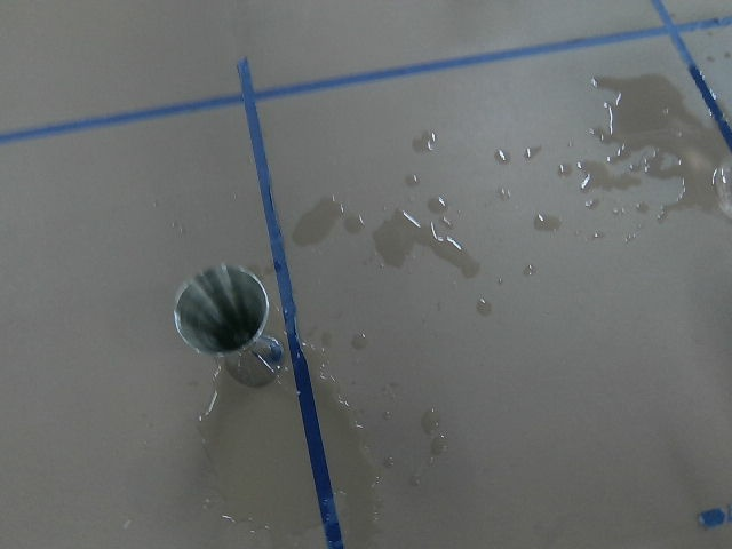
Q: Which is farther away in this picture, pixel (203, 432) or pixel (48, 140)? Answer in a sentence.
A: I'd go with pixel (48, 140).
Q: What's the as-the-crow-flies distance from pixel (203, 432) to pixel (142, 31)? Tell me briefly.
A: Estimated: 35.8 centimeters.
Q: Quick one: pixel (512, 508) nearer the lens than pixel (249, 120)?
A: yes
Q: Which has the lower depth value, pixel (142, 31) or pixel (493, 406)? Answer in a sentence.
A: Pixel (493, 406) is nearer.
